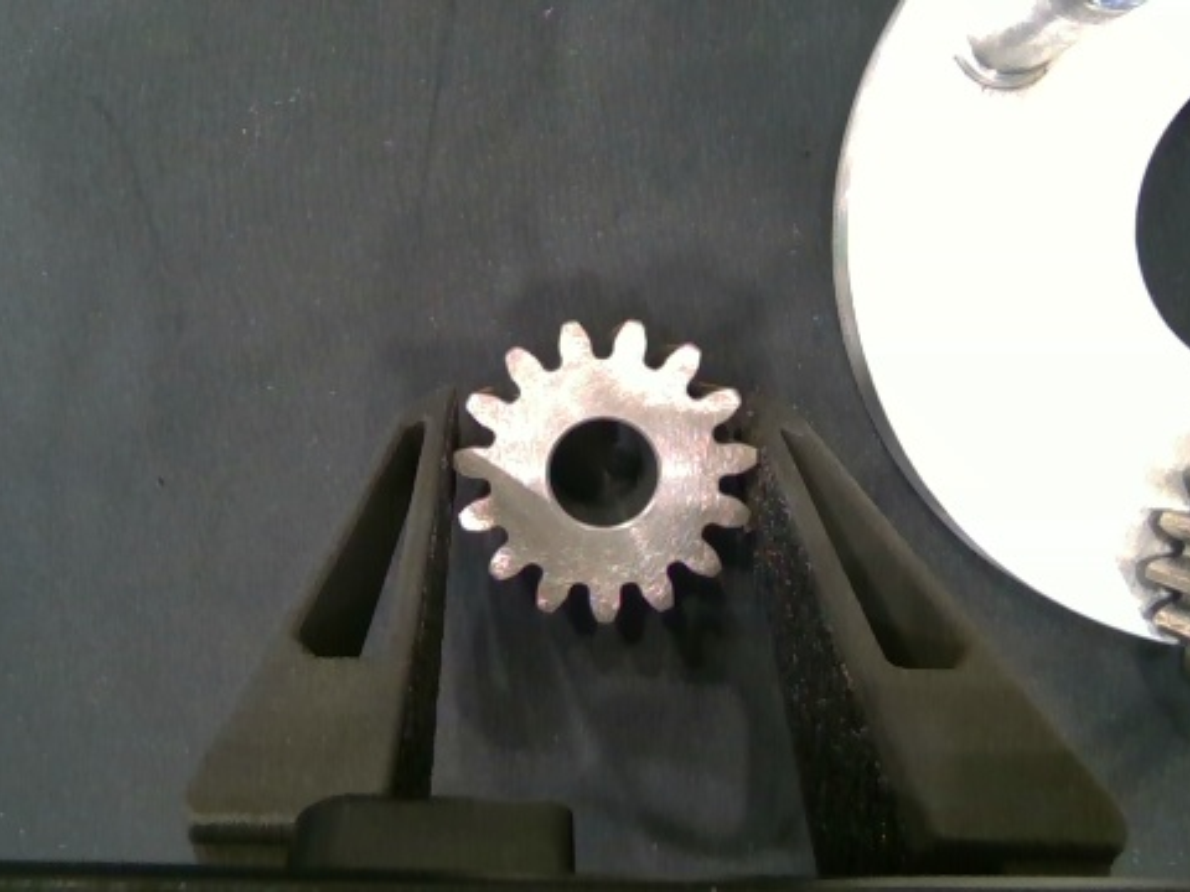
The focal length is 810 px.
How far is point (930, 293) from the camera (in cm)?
12.3
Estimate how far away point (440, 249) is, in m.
0.131
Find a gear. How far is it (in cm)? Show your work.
Location: (613, 397)
Edges: (606, 358), (606, 620)
Span in pixels = 620 − 358 = 262 px
Physical span ≈ 3.9 cm
Distance = focal length × physical span ÷ span in pixels = 810 × 3.9 ÷ 262 = 12.1 cm
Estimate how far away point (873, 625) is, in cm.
8.9
